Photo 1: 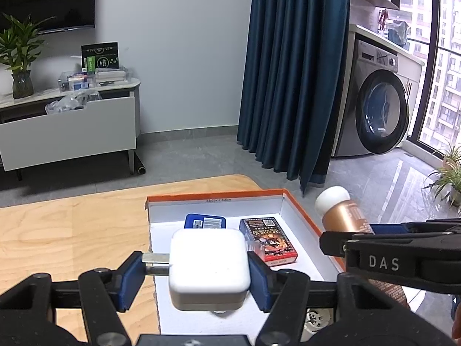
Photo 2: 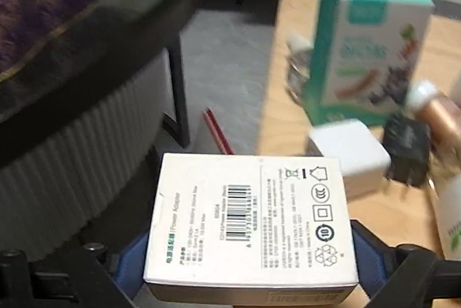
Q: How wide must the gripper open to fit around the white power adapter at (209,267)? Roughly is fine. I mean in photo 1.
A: 4 centimeters
